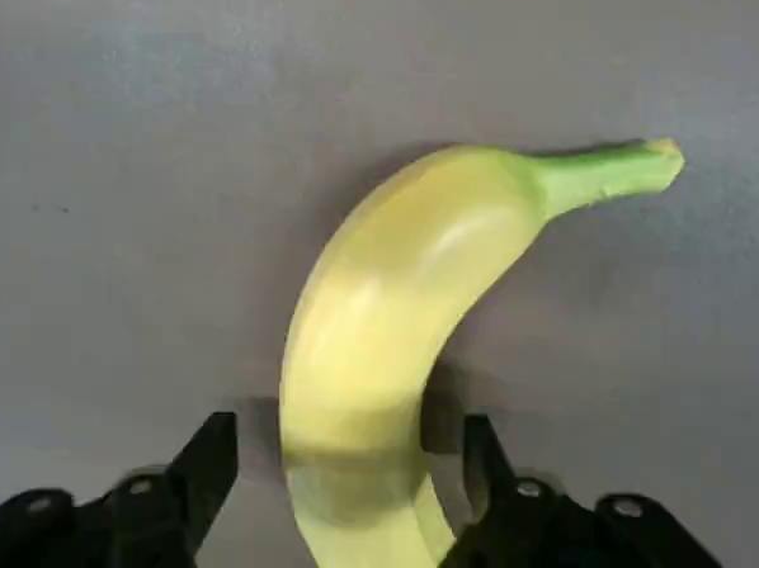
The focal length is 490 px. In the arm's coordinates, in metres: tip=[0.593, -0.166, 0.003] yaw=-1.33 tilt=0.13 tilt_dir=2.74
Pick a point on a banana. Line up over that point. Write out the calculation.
Banana: pixel (389, 289)
Going straight down, the gripper lands at: (351, 430)
Error right in the image ≈ 0.013 m
Error up in the image ≈ 0.054 m
Image right, in the arm's axes = (cos(yaw), sin(yaw)) = (cos(-1.33), sin(-1.33)) = (0.238, -0.971)
Image up, in the arm's axes = (-sin(yaw), cos(yaw)) = (0.971, 0.238)
Move = error right * image right + error up * image up = 0.013 * (0.238, -0.971) + 0.054 * (0.971, 0.238) = (0.056, 0.000) m
Goal = tip + move = (0.593, -0.166) + (0.056, 0.000) = (0.649, -0.166) m
Distance to move = sqrt(0.056^2 + 0.000^2) = 0.056 m
Lined up before the move (within 0.02 m)? 0.056 >= 0.02, so no
